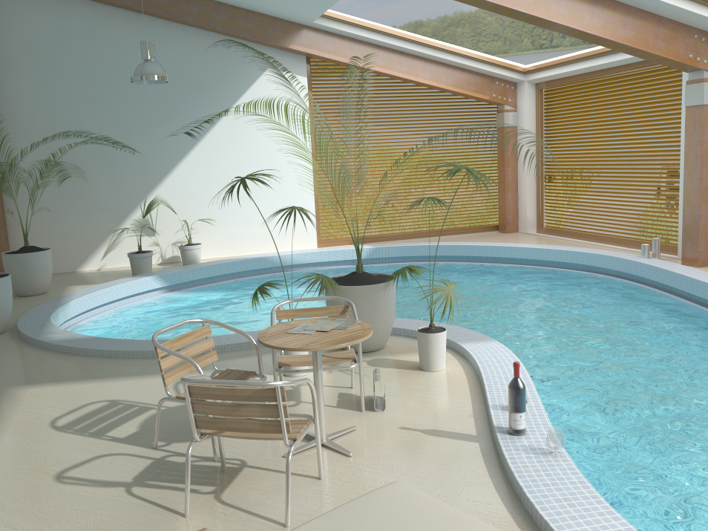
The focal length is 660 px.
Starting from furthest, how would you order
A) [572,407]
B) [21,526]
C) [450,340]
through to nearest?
[450,340] → [572,407] → [21,526]

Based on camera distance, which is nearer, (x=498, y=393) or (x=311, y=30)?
(x=498, y=393)

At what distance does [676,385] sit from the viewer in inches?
216

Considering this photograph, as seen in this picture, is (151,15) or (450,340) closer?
(450,340)

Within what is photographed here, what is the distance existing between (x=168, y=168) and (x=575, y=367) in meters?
8.30

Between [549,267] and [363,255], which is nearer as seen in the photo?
[549,267]

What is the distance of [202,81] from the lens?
1177cm

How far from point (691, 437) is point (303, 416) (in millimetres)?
2757

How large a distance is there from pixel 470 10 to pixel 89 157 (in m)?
11.7

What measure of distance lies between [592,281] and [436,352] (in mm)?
5375

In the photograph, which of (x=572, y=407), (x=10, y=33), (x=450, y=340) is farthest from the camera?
(x=10, y=33)

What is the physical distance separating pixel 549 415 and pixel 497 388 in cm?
62

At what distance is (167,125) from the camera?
11.7m

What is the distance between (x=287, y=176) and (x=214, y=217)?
1.57m

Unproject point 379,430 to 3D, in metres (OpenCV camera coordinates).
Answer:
(0.17, 1.07, 4.28)

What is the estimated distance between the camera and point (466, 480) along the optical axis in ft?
11.7

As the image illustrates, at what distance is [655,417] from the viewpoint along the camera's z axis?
488 cm

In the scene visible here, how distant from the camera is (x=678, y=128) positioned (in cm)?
1017

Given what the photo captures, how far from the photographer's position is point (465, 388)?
496 cm

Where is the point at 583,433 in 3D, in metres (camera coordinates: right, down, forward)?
(1.63, 1.19, 4.68)

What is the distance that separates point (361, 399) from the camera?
4585mm

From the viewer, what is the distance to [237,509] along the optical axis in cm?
339

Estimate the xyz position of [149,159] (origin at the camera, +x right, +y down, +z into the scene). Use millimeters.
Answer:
(-3640, -1889, 11676)
